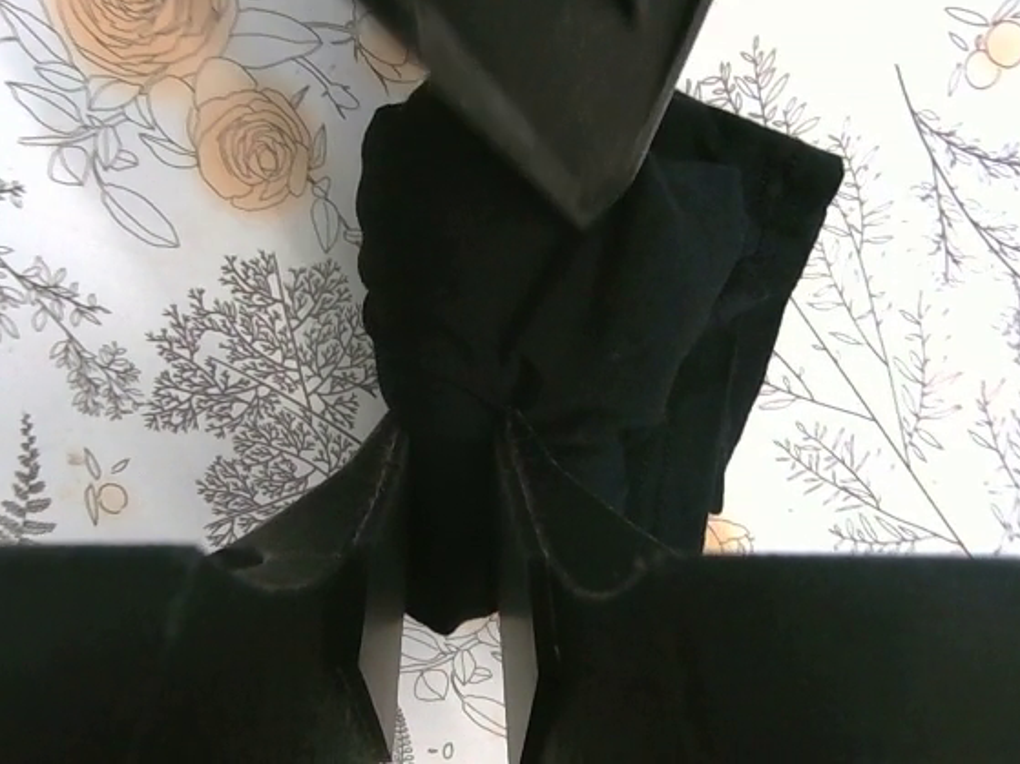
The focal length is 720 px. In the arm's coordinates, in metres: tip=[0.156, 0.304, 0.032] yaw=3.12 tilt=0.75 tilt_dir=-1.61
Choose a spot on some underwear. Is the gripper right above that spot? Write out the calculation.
Underwear: pixel (697, 272)
Going straight down, the gripper lands at: (453, 426)
Error right in the picture: about 0.043 m
Error up in the picture: about 0.033 m
Picture right, in the arm's axes = (cos(yaw), sin(yaw)) = (cos(3.12), sin(3.12)) = (-1.000, 0.022)
Picture up, in the arm's axes = (-sin(yaw), cos(yaw)) = (-0.022, -1.000)
Move = error right * picture right + error up * picture up = 0.043 * (-1.000, 0.022) + 0.033 * (-0.022, -1.000) = (-0.044, -0.032) m
Target = tip + move = (0.156, 0.304) + (-0.044, -0.032) = (0.112, 0.272) m
Length of the move = sqrt((-0.044)^2 + (-0.032)^2) = 0.054 m
Lined up (within 0.02 m)? 0.054 >= 0.02, so no
